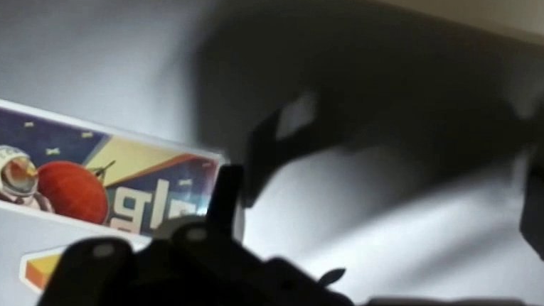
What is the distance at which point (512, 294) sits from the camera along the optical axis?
173 millimetres

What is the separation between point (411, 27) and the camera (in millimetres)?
148

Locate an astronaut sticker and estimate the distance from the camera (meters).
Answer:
(67, 160), 0.172 meters

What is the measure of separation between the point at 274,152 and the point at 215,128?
20mm

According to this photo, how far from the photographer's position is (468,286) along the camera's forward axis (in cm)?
17.4

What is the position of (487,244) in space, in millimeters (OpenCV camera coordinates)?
(70, 30, 168)

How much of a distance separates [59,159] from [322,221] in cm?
8.8

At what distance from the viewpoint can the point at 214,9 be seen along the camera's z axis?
15.2cm

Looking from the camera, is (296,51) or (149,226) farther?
(149,226)

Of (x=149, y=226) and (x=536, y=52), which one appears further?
(x=149, y=226)

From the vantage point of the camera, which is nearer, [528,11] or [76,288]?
[76,288]

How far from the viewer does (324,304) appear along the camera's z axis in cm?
8.8

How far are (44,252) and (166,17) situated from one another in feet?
0.305

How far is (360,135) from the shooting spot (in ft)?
0.526

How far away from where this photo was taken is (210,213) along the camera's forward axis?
129 millimetres

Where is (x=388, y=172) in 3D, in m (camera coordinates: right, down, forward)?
(0.037, 0.006, 0.163)

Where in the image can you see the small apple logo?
(331, 277)

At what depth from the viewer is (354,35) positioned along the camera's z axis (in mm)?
150
